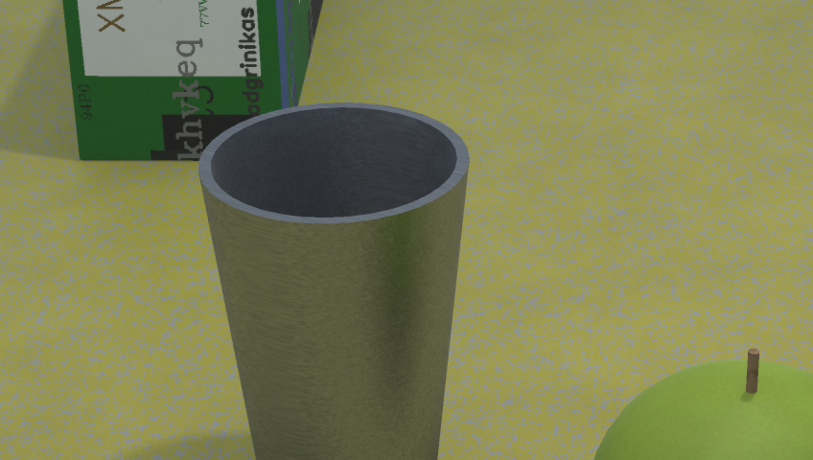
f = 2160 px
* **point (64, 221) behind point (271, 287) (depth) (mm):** 189
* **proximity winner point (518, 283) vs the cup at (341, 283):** cup at (341, 283)
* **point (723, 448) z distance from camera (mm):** 467
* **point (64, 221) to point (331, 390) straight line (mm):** 203
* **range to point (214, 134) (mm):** 733
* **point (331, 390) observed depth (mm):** 526
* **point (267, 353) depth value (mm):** 526
